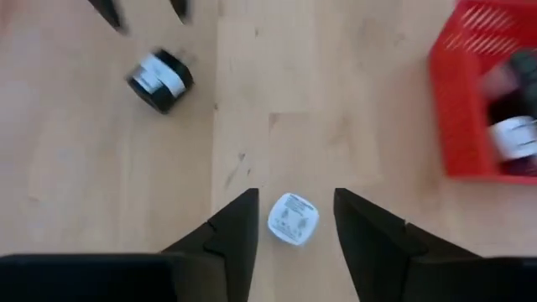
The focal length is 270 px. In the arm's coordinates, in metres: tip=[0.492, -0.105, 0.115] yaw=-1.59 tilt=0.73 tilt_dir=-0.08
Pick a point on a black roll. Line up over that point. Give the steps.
Black roll: at (160, 80)
Where the gripper would land: (280, 220)
Gap right in the picture: about -0.089 m
Gap up in the picture: about 0.099 m
Picture right, in the arm's axes = (cos(yaw), sin(yaw)) = (cos(-1.59), sin(-1.59)) = (-0.019, -1.000)
Picture up, in the arm's axes = (-sin(yaw), cos(yaw)) = (1.000, -0.019)
Move = gap right * picture right + gap up * picture up = -0.089 * (-0.019, -1.000) + 0.099 * (1.000, -0.019) = (0.101, 0.087) m
Target = tip + move = (0.492, -0.105) + (0.101, 0.087) = (0.593, -0.018) m
Distance to move = sqrt(0.101^2 + 0.087^2) = 0.133 m
Lined up already (within 0.02 m)? 0.133 >= 0.02, so no
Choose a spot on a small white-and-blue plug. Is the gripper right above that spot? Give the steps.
Small white-and-blue plug: at (293, 219)
Where the gripper would land: (280, 220)
Gap right in the picture: about 0.008 m
Gap up in the picture: about 0.000 m
Picture right, in the arm's axes = (cos(yaw), sin(yaw)) = (cos(-1.59), sin(-1.59)) = (-0.019, -1.000)
Picture up, in the arm's axes = (-sin(yaw), cos(yaw)) = (1.000, -0.019)
Move = gap right * picture right + gap up * picture up = 0.008 * (-0.019, -1.000) + 0.000 * (1.000, -0.019) = (0.000, -0.008) m
Target = tip + move = (0.492, -0.105) + (0.000, -0.008) = (0.492, -0.113) m
Distance to move = sqrt(0.000^2 + (-0.008)^2) = 0.008 m
Lined up (within 0.02 m)? 0.008 < 0.02, so yes
